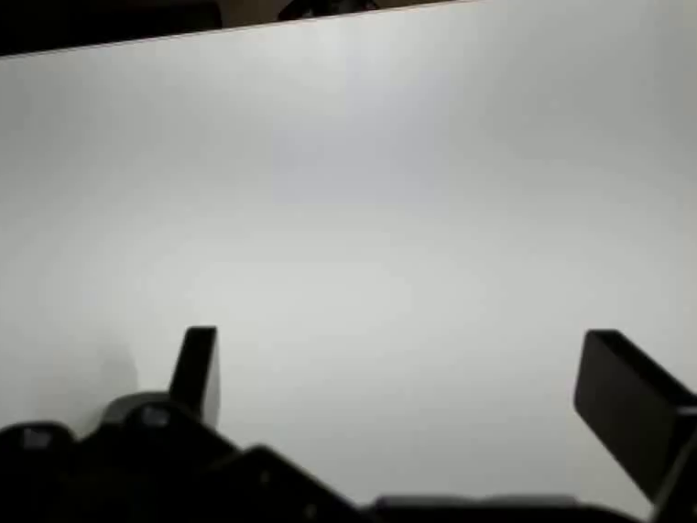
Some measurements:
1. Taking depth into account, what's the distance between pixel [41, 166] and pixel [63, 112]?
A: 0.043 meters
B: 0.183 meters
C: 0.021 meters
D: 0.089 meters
A
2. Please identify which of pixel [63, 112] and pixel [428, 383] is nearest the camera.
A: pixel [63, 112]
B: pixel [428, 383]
A
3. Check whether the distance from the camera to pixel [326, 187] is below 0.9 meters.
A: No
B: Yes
B
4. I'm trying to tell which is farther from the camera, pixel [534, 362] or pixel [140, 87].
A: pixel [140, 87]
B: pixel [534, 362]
B
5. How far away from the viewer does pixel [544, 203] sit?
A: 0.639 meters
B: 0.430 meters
A
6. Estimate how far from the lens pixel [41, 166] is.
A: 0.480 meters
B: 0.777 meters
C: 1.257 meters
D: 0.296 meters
A
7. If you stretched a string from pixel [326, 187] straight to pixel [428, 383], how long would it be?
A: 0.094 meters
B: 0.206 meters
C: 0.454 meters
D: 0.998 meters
B
